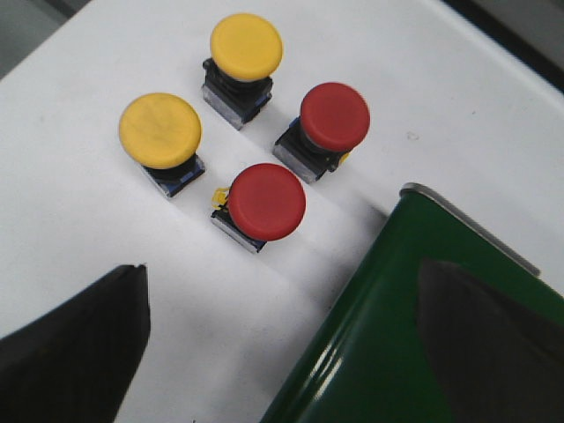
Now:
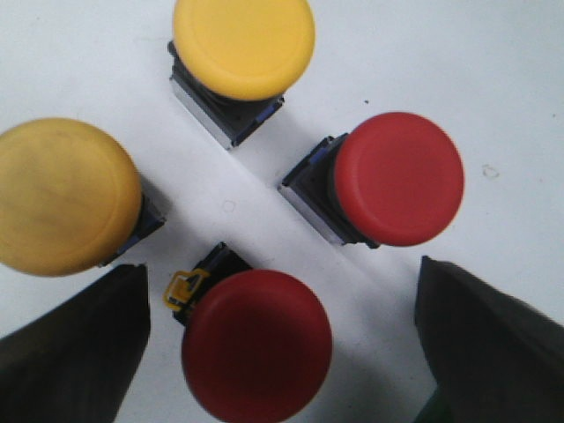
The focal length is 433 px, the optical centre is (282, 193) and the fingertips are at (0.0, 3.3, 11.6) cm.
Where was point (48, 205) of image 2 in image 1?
[158, 131]
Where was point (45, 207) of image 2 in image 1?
[157, 132]
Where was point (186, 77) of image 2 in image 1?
[213, 80]
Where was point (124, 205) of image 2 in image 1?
[195, 133]
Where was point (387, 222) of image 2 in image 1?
[329, 137]
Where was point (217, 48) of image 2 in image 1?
[233, 54]
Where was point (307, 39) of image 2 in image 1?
[278, 47]
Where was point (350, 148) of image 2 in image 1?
[306, 102]
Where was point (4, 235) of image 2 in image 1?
[138, 145]
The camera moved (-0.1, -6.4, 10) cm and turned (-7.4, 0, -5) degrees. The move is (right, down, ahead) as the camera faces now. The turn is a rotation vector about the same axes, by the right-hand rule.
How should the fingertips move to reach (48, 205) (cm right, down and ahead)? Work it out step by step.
In image 1: (158, 131)
Lens distortion: small
Corrected for the turn = (158, 131) rotated by (7.4, 0, 5) degrees = (163, 62)
Shift in y = 62 - 205 = -143 px
Pixels from centre = 62 - 193 = -131 px
Depth = (focal length · move down - pixels from centre · move ahead) / shift = (433 · (-6.4) - (-131) · 10) / (-143) = (-2771.2 - (-1310)) / (-143) = -1461.2 / (-143) = 10.2 cm
Right of the camera = (x - centre x) · depth / focal length = (48 - 282) · 10.2 / 433 = -5.5 cm
Down from the camera = (y - centre y) · depth / focal length = (205 - 193) · 10.2 / 433 = 0.3 cm
Offset = (right, down, depth) - fingertips = (-5.5, 0.3, 10.2) - (0.0, 3.3, 11.6) = (-5.5, -3.0, -1.4) cm
Between the fingers? no
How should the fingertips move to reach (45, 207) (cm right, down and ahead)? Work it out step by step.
In image 1: (157, 132)
Lens distortion: small
Corrected for the turn = (157, 132) rotated by (7.4, 0, 5) degrees = (162, 63)
Shift in y = 63 - 207 = -144 px
Pixels from centre = 63 - 193 = -130 px
Depth = (focal length · move down - pixels from centre · move ahead) / shift = (433 · (-6.4) - (-130) · 10) / (-144) = (-2771.2 - (-1300)) / (-144) = -1471.2 / (-144) = 10.2 cm
Right of the camera = (x - centre x) · depth / focal length = (45 - 282) · 10.2 / 433 = -5.6 cm
Down from the camera = (y - centre y) · depth / focal length = (207 - 193) · 10.2 / 433 = 0.3 cm
Offset = (right, down, depth) - fingertips = (-5.6, 0.3, 10.2) - (0.0, 3.3, 11.6) = (-5.6, -3.0, -1.4) cm
Between the fingers? no
